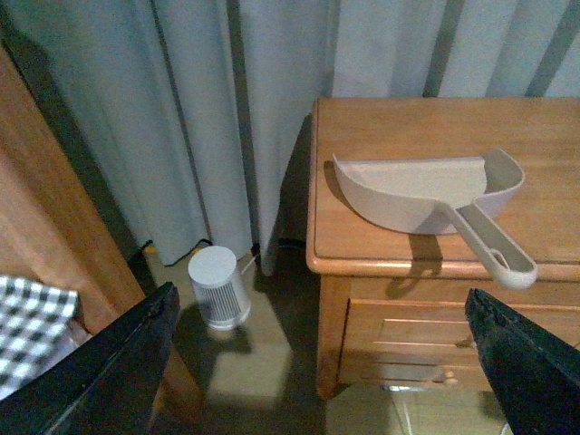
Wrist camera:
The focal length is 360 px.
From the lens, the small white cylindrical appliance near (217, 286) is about 78.0 cm away.
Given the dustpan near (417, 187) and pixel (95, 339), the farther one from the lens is the dustpan near (417, 187).
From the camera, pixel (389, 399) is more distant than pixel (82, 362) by 67.4 cm.
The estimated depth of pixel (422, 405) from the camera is 72.9 cm.
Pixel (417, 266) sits 40.0 cm from the camera.
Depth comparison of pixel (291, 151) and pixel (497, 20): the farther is pixel (291, 151).
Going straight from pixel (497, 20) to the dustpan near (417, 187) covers 34.6 cm.
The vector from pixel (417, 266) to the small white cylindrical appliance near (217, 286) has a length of 49.0 cm.
